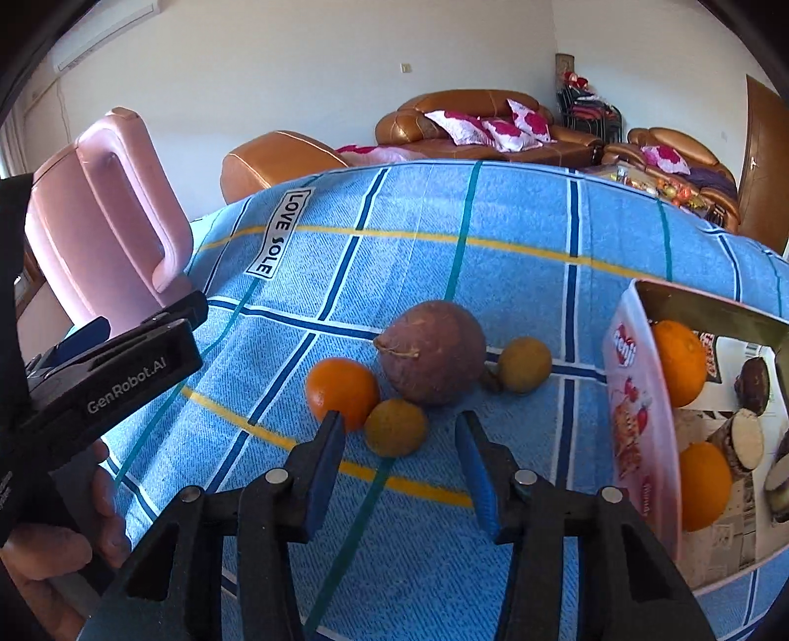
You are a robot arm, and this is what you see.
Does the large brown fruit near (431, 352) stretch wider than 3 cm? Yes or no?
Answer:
Yes
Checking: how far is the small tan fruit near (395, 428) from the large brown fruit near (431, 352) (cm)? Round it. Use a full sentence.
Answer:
The direct distance between the small tan fruit near (395, 428) and the large brown fruit near (431, 352) works out to 3 cm.
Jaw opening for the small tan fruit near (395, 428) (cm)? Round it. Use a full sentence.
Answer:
The real-world width of the small tan fruit near (395, 428) is close to 3 cm.
